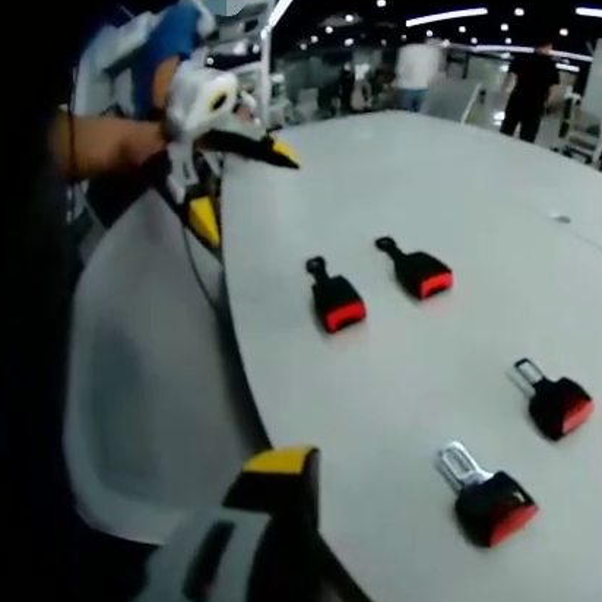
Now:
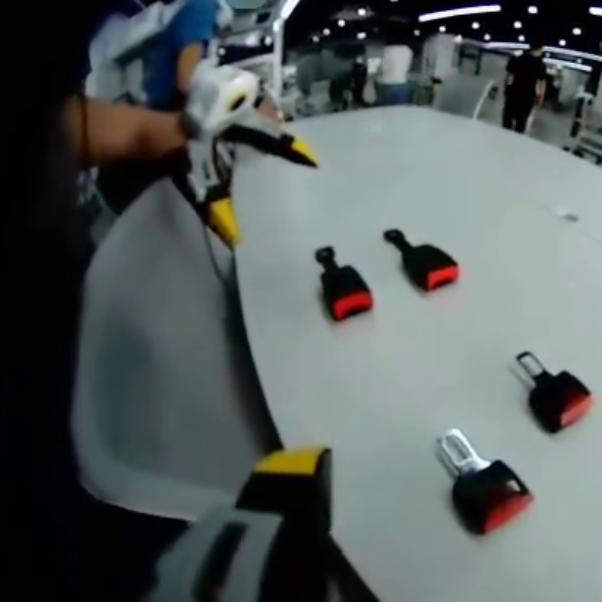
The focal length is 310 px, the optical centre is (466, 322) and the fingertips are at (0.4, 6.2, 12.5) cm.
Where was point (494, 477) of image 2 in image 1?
[498, 488]
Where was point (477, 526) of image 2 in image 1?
[482, 539]
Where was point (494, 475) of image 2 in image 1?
[498, 487]
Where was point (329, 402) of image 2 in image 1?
[324, 415]
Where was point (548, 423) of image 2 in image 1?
[550, 430]
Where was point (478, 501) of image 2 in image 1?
[482, 514]
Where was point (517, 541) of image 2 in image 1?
[523, 551]
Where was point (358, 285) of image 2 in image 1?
[351, 296]
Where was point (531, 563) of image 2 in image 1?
[537, 571]
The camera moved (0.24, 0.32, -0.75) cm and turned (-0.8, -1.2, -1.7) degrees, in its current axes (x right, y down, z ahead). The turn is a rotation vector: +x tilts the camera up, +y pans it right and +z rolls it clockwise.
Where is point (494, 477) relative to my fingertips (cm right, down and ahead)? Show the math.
Same point in image 1: (498, 488)
Lens distortion: too large to triangulate
Depth by eye ≈ 21.3 cm
Right of the camera ≈ 2.2 cm
Down from the camera ≈ 11.7 cm
From the fingertips = (right, down, depth) - fingertips = (2.2, 11.7, 21.3) - (0.4, 6.2, 12.5) = (1.8, 5.5, 8.8) cm
Is that point where the fingertips would close? no
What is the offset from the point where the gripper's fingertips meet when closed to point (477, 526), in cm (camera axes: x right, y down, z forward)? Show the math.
Same point in image 1: (482, 539)
Lens distortion: too large to triangulate
Depth by eye ≈ 20.1 cm
Right of the camera ≈ 0.8 cm
Down from the camera ≈ 15.8 cm
From the fingertips = (right, down, depth) - fingertips = (0.8, 15.8, 20.1) - (0.4, 6.2, 12.5) = (0.4, 9.6, 7.6) cm
Is that point where the fingertips would close? no
